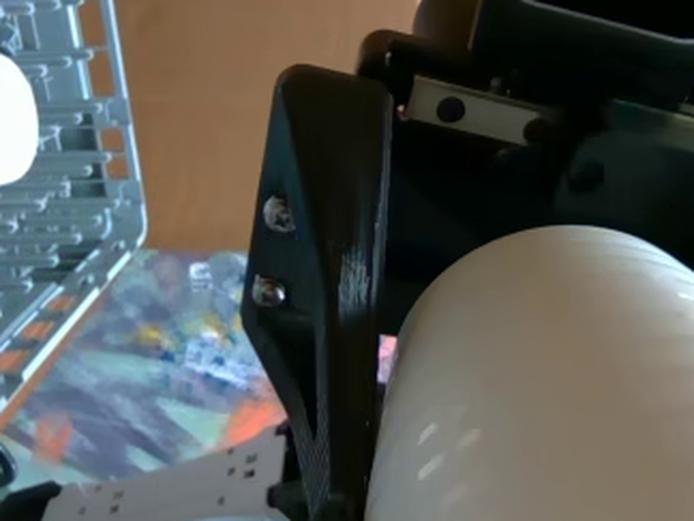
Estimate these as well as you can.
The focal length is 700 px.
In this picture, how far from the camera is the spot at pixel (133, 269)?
41.0 inches
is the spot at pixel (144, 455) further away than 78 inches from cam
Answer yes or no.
No
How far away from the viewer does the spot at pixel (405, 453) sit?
3.2 inches
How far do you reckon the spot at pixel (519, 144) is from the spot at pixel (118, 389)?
42.8 inches
